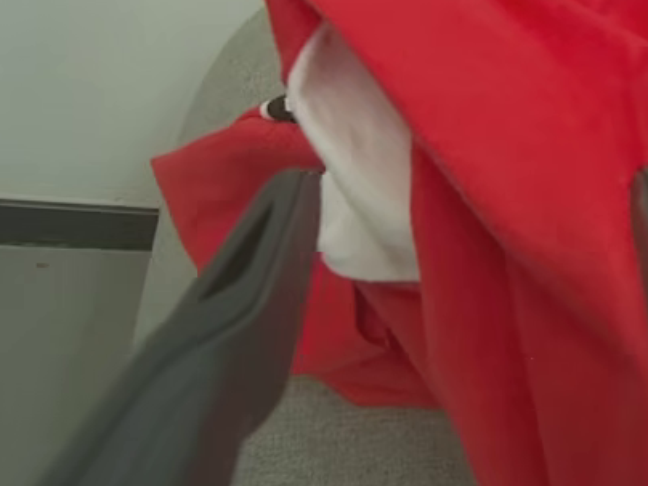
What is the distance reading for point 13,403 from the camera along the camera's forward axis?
59.0 centimetres

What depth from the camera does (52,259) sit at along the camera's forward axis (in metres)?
0.66

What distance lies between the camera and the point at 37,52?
1.787ft

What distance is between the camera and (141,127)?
0.59m

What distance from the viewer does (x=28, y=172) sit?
63.7cm

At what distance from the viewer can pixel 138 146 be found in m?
0.60
